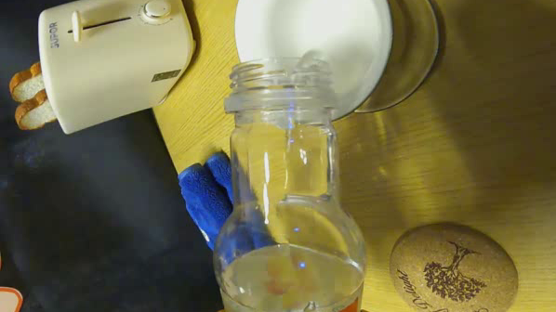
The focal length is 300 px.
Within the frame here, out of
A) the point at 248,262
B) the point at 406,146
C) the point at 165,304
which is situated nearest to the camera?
the point at 248,262

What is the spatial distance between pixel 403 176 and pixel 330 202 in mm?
80

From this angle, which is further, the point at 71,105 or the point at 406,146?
the point at 71,105

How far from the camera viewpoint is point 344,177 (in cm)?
19.2

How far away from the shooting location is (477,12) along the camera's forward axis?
94mm

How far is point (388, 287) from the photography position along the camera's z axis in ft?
0.629

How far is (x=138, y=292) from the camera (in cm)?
37.9

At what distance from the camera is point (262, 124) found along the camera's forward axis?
3.62 inches

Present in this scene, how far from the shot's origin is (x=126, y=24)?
227 millimetres

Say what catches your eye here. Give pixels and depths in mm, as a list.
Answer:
- white teacup [311,22]: 127 mm

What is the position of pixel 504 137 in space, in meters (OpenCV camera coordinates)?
(0.100, -0.013, 0.105)

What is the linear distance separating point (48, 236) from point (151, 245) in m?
0.171

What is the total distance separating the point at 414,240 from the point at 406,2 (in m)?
0.149

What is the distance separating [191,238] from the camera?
1.513 feet

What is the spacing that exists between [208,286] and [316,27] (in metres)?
0.472

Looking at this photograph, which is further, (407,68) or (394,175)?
(394,175)

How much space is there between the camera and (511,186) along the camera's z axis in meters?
0.107

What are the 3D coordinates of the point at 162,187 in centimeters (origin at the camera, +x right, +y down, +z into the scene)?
(-19.1, 5.3, 46.1)
